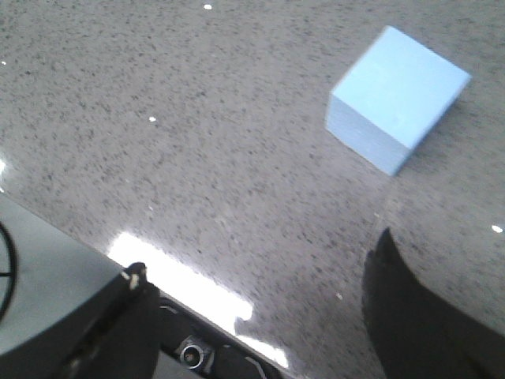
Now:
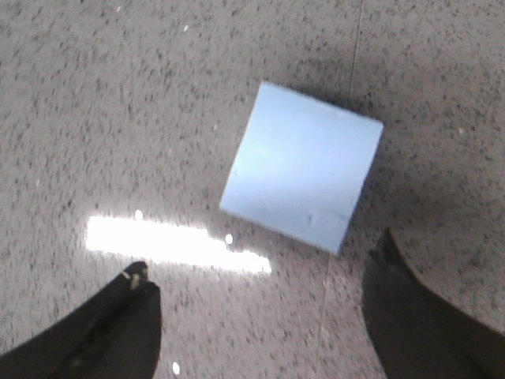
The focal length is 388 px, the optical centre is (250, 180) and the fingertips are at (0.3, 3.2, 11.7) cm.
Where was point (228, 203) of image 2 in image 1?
[340, 93]
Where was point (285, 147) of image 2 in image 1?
[393, 70]
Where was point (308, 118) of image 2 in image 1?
[415, 56]
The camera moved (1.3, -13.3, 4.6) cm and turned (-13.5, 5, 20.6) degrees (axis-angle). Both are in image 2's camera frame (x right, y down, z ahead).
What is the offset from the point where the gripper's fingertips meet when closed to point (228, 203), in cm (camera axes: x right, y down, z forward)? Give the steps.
In image 1: (340, 93)
Lens distortion: small
Corrected for the turn = (340, 93) rotated by (13.5, -5, -20.6) degrees = (256, -30)
Parallax in y = -30 - 203 = -233 px
Pixels from centre = -30 - 180 = -210 px
Depth = (focal length × move down - pixels from centre × move ahead) / parallax = (388 × (-13.3) - (-210) × 4.6) / (-233) = (-5160.4 - (-966)) / (-233) = -4194.4 / (-233) = 18.0 cm
Right of the camera = (x - centre x) × depth / focal length = (228 - 250) × 18.0 / 388 = -1.0 cm
Down from the camera = (y - centre y) × depth / focal length = (203 - 180) × 18.0 / 388 = 1.1 cm
Offset = (right, down, depth) - fingertips = (-1.0, 1.1, 18.0) - (0.3, 3.2, 11.7) = (-1.3, -2.1, 6.3) cm
Between the fingers? no
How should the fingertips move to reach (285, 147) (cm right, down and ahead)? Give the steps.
In image 1: (393, 70)
Lens distortion: small
Corrected for the turn = (393, 70) rotated by (13.5, -5, -20.6) degrees = (302, -75)
Parallax in y = -75 - 147 = -222 px
Pixels from centre = -75 - 180 = -255 px
Depth = (focal length × move down - pixels from centre × move ahead) / parallax = (388 × (-13.3) - (-255) × 4.6) / (-222) = (-5160.4 - (-1173)) / (-222) = -3987.4 / (-222) = 18.0 cm
Right of the camera = (x - centre x) × depth / focal length = (285 - 250) × 18.0 / 388 = 1.6 cm
Down from the camera = (y - centre y) × depth / focal length = (147 - 180) × 18.0 / 388 = -1.5 cm
Offset = (right, down, depth) - fingertips = (1.6, -1.5, 18.0) - (0.3, 3.2, 11.7) = (1.3, -4.7, 6.3) cm
Between the fingers? no
